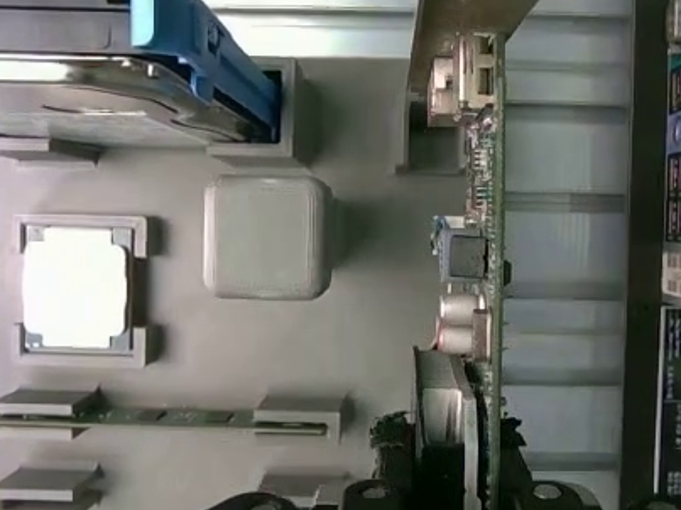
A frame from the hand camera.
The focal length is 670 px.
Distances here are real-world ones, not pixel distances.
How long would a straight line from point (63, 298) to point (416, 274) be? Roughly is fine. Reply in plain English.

Close to 6 in.

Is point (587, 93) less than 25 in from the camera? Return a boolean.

True

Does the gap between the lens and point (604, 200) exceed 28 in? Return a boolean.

False

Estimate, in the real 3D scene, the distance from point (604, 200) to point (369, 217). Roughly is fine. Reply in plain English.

~4 in

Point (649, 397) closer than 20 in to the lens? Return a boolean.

True

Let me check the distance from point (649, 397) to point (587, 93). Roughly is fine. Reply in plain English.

I get 5 in.

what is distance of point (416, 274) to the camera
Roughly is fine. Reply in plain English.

It's roughly 12 in from the lens.

